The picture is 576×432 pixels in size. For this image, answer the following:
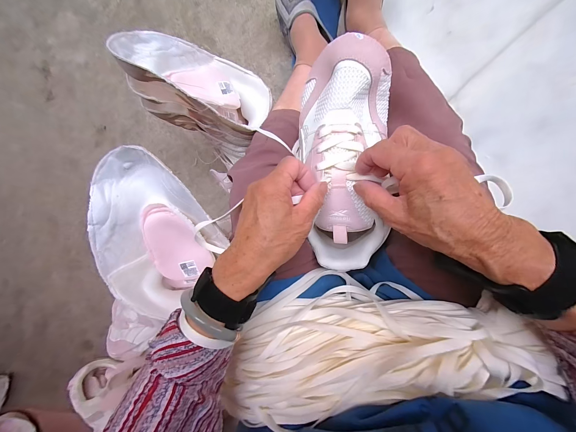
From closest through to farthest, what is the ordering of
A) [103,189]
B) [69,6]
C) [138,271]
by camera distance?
[103,189] → [138,271] → [69,6]

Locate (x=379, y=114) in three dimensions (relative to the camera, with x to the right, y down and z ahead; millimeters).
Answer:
(106, -118, 286)

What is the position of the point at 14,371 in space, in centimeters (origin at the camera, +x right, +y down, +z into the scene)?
(-99.0, 56.6, 89.7)

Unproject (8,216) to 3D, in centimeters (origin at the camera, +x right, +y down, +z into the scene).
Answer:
(-86.5, 0.3, 76.5)

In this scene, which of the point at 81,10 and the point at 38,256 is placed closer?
the point at 81,10

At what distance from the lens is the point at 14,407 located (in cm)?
93.3

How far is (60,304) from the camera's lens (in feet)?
2.638

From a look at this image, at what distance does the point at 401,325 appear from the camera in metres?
0.235

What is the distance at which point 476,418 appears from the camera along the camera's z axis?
0.183 meters

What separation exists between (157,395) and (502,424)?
25.4 cm

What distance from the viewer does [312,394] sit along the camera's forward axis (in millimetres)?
253

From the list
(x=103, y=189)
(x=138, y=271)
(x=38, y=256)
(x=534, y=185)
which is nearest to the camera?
(x=103, y=189)

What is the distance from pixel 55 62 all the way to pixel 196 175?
50.2 centimetres

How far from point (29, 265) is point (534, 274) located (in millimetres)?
1223

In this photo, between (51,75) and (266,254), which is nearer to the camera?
(266,254)

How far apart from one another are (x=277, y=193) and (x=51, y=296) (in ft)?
3.178

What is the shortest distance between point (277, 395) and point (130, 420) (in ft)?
0.458

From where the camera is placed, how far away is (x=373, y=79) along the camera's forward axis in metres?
0.250

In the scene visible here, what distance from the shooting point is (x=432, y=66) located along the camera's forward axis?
540mm

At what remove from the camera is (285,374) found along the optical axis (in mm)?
261

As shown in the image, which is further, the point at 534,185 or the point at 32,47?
the point at 32,47

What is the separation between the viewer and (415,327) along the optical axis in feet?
0.752

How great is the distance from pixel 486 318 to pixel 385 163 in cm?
17.0
